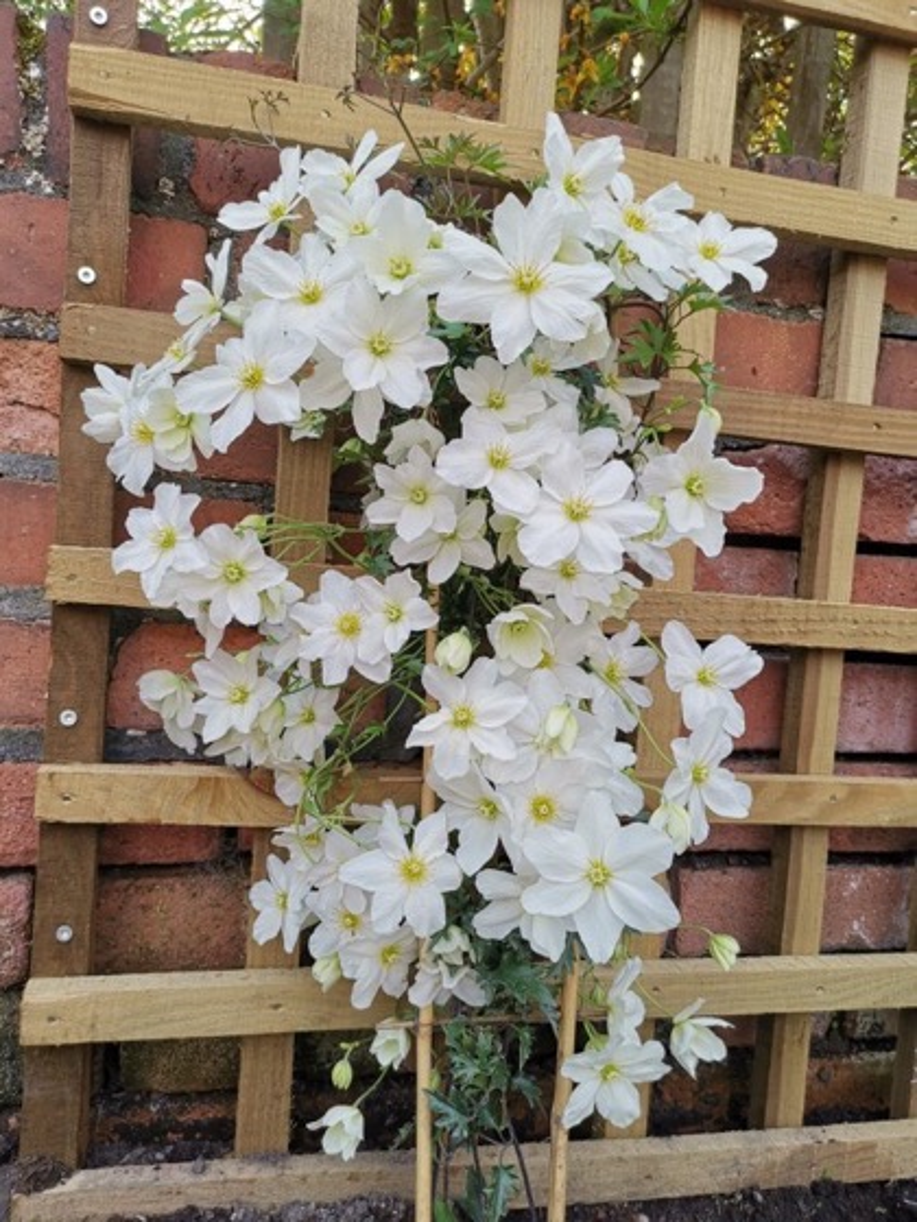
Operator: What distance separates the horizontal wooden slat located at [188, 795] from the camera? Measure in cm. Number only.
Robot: 97.5
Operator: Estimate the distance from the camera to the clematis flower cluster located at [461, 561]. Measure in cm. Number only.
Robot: 85.6
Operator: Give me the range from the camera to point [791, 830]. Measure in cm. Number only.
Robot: 109.2
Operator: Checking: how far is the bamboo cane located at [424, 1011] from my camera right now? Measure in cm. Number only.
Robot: 89.0
